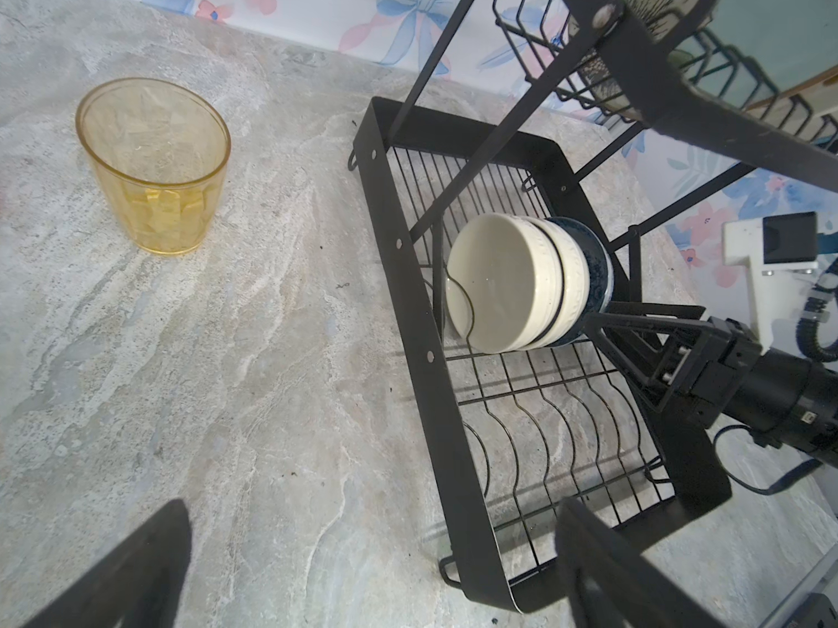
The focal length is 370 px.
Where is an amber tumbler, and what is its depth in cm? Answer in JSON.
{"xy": [144, 118], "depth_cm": 25.5}
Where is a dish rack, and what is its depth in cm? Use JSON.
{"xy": [538, 428], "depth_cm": 36.4}
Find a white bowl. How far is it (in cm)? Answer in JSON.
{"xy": [501, 258], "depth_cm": 31.4}
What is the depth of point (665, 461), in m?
0.393
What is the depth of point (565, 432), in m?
0.381
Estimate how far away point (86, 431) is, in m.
0.229
